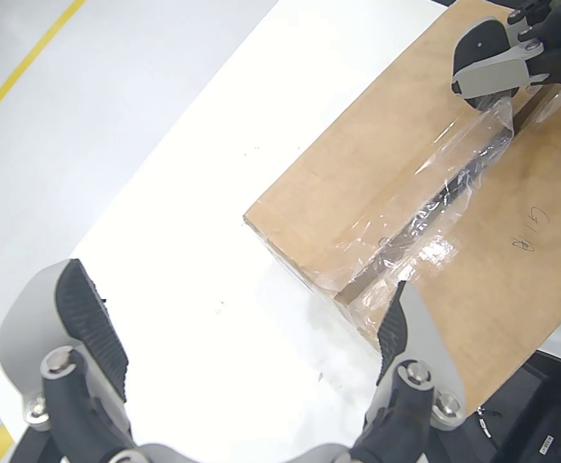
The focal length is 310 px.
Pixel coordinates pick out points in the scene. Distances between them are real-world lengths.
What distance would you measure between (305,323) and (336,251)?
0.588 feet

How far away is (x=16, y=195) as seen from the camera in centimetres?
137.1

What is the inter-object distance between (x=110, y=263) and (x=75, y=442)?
489mm

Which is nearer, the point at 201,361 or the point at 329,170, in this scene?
the point at 329,170

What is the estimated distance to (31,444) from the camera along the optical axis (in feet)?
0.205

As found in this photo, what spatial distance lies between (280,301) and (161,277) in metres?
0.192

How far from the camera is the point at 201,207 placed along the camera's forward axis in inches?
19.23

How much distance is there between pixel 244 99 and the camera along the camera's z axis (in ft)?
1.752

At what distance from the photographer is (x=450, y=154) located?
0.911 ft

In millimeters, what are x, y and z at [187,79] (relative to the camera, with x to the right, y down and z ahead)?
(-412, -673, 1393)

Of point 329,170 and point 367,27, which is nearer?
point 329,170

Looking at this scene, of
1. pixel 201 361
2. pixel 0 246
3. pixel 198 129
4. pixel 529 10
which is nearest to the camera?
pixel 529 10

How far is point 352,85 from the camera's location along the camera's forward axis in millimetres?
511

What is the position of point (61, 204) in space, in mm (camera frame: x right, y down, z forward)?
(-995, -130, 1307)

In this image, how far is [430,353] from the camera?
0.094 m

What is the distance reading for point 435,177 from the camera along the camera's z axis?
274 mm

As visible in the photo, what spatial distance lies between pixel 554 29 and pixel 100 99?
171.0 cm

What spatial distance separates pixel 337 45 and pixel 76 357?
0.590 m

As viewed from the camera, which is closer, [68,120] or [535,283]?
[535,283]

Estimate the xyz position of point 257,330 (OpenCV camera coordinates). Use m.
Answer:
(-0.031, 0.139, 0.419)

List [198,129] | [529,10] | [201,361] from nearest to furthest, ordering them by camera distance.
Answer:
[529,10], [201,361], [198,129]

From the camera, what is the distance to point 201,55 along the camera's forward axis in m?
1.420

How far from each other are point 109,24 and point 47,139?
69.9 centimetres
